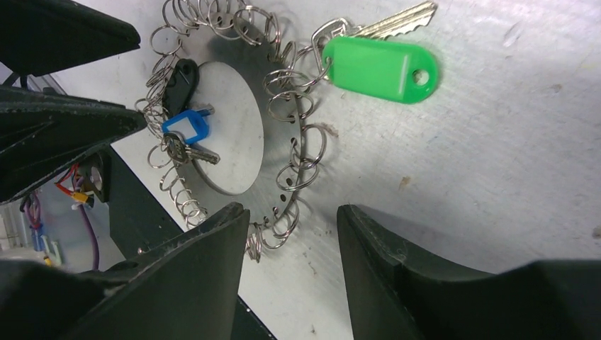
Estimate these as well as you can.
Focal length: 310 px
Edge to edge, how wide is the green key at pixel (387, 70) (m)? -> 0.021
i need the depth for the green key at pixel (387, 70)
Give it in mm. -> 119
